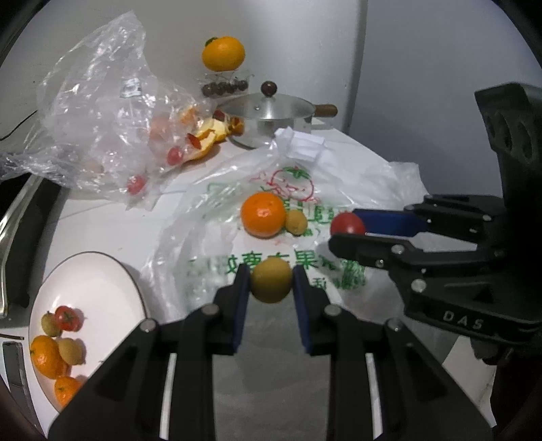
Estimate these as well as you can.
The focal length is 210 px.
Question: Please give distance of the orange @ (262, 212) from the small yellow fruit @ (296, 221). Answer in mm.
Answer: ~37 millimetres

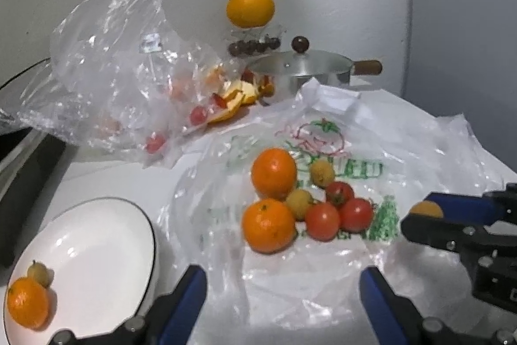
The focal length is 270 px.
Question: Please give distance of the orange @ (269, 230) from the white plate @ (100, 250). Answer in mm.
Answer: ~162 millimetres

